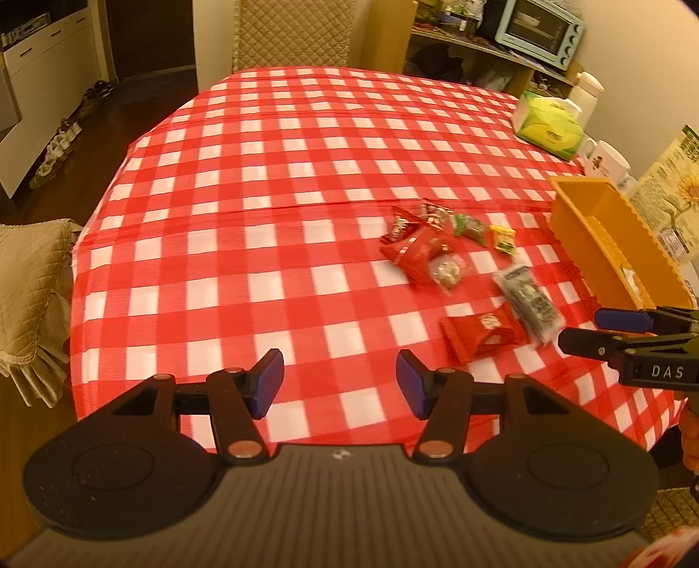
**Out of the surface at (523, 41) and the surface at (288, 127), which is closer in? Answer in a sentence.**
The surface at (288, 127) is the nearer one.

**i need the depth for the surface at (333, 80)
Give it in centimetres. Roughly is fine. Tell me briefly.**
Maybe 55 cm.

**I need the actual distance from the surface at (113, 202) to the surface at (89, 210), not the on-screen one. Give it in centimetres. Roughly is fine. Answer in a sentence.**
I'd say 135 cm.

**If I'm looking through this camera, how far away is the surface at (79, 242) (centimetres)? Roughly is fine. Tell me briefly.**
27 cm.

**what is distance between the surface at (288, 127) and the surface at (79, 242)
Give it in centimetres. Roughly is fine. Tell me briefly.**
About 31 cm, straight-line.

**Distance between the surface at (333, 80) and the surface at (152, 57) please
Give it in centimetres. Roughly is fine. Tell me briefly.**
Around 269 cm.

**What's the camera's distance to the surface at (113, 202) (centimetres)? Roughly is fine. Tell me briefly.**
About 31 cm.

